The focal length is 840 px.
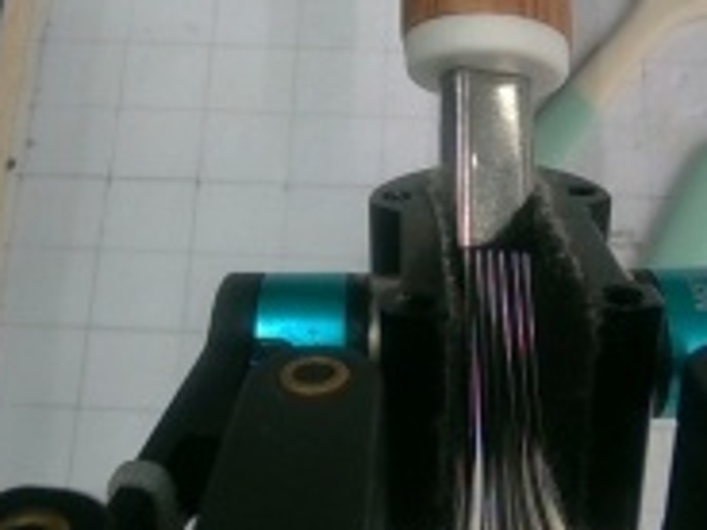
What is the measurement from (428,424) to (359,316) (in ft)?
0.040

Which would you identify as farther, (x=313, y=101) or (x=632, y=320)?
(x=313, y=101)

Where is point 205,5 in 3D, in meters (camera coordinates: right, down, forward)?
(-0.041, -0.073, 0.231)

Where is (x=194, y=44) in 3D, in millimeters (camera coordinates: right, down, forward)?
(-44, -61, 229)

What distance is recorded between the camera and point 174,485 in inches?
2.73

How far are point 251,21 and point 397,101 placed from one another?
0.047 m

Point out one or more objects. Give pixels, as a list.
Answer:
- bundled whisk wires (497, 328)

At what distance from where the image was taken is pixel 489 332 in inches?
3.54

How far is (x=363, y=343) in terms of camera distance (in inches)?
3.19

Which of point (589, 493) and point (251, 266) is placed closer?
point (589, 493)

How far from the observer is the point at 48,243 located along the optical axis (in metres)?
0.219

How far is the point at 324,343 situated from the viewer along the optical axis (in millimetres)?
80

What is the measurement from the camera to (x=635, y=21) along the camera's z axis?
8.67 inches

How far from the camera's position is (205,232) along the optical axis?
0.713ft

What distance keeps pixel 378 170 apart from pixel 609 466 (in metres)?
0.147

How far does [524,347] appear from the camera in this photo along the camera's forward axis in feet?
0.294

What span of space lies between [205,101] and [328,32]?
39mm
